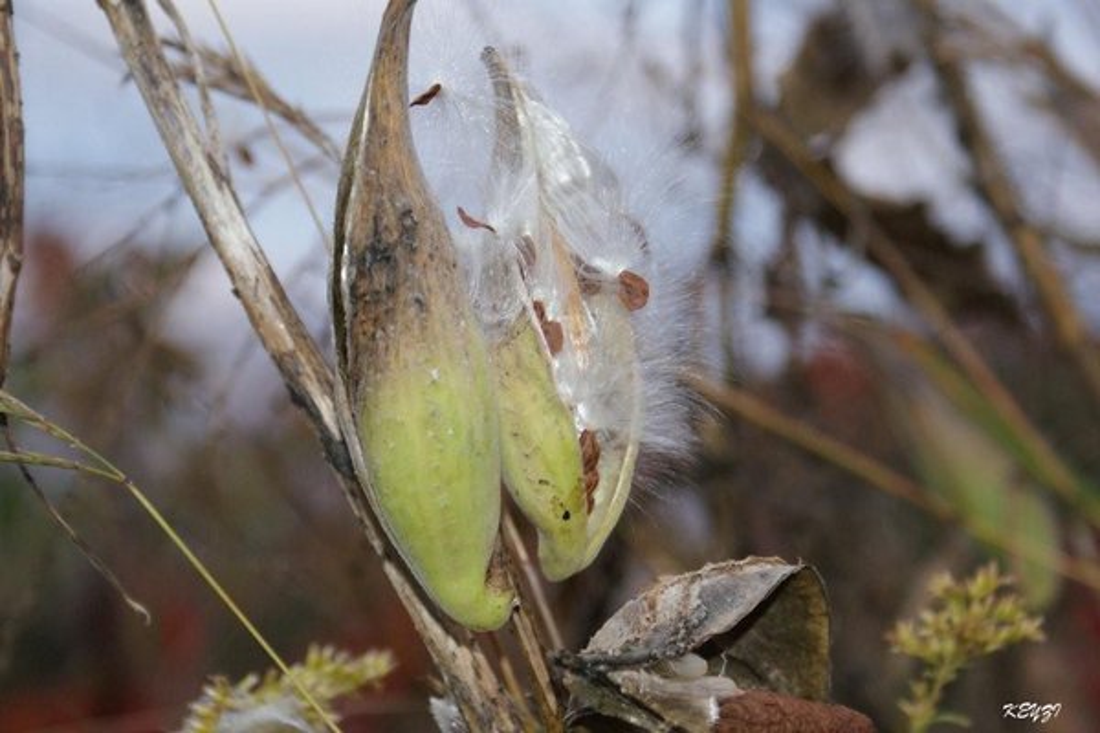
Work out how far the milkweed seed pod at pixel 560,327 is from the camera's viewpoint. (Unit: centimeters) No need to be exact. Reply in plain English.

39 centimetres.

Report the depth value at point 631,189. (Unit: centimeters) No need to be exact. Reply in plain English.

Looks like 42 centimetres.

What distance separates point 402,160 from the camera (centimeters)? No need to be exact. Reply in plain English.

I'd say 37 centimetres.

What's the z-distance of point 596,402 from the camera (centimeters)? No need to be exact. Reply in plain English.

It's roughly 39 centimetres from the lens.

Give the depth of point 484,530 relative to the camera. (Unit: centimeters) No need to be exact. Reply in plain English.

37 centimetres.

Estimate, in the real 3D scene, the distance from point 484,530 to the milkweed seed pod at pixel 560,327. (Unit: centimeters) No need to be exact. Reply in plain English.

approx 4 centimetres

